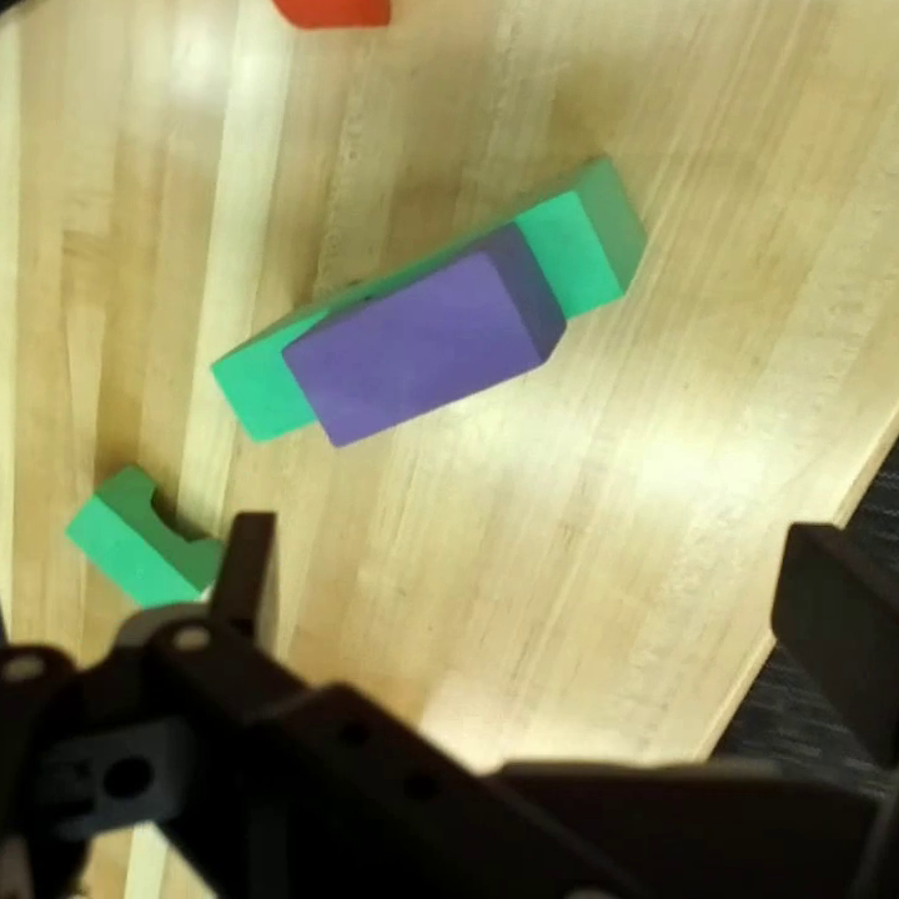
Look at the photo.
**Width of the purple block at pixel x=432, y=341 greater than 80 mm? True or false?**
false

